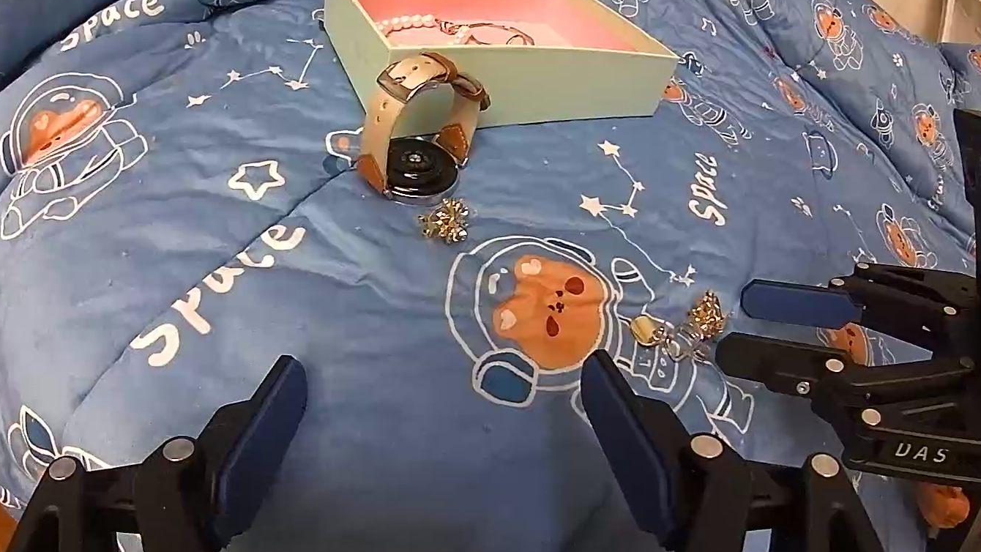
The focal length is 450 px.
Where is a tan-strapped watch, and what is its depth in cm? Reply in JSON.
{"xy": [412, 173], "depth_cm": 19.1}
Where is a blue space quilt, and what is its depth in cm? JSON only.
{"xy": [116, 206], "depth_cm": 13.9}
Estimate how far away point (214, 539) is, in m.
0.06
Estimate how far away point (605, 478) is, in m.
0.11
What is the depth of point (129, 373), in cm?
10.3
